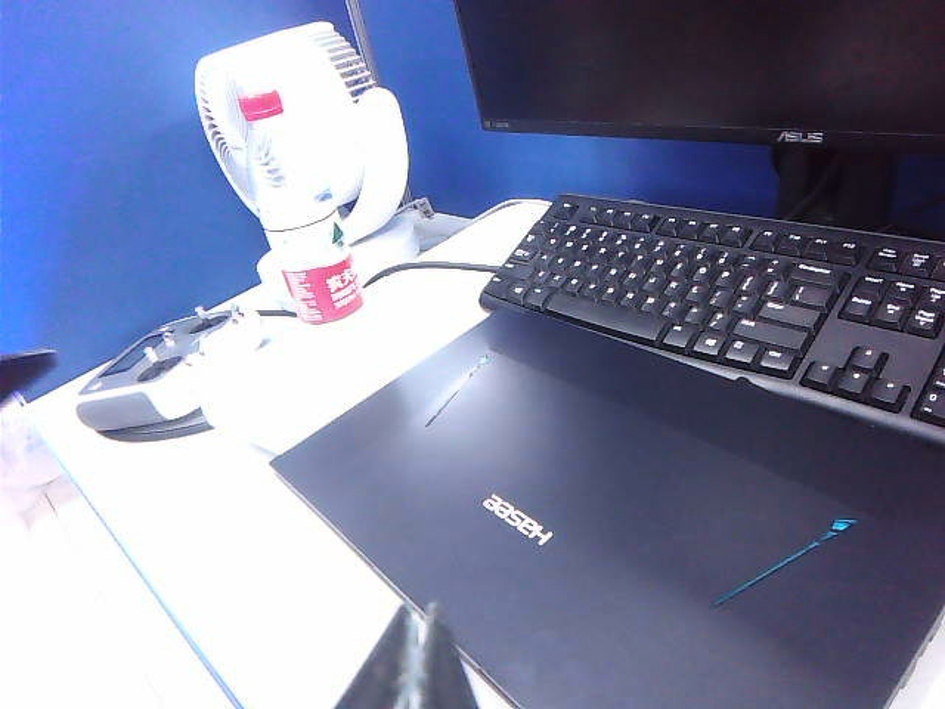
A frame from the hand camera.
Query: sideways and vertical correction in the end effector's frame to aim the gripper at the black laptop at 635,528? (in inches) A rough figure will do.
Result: right: 3 inches, then down: 7 inches
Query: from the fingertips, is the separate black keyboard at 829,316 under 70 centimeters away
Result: yep
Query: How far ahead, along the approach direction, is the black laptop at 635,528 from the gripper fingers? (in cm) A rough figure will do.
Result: ~19 centimeters
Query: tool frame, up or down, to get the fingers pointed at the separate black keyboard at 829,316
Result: down
